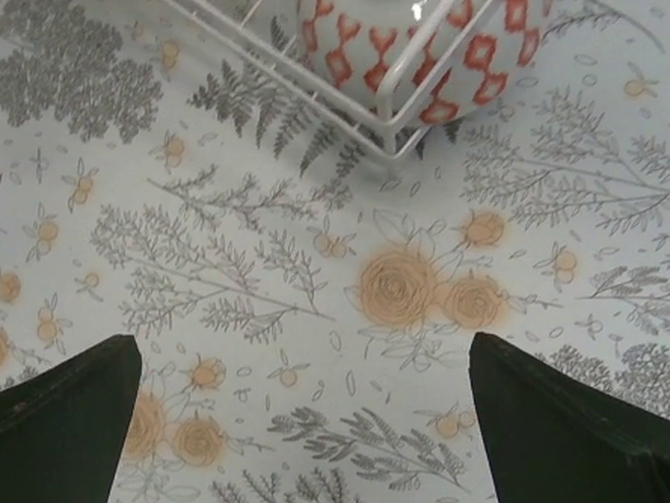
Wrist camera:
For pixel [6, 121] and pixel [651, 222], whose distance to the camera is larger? pixel [6, 121]
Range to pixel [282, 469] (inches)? 12.7in
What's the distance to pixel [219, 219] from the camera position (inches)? 13.4in
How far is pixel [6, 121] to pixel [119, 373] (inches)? 11.9in
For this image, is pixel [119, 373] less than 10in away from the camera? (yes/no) yes
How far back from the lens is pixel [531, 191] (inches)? 12.6in
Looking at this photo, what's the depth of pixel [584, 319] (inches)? 12.2in
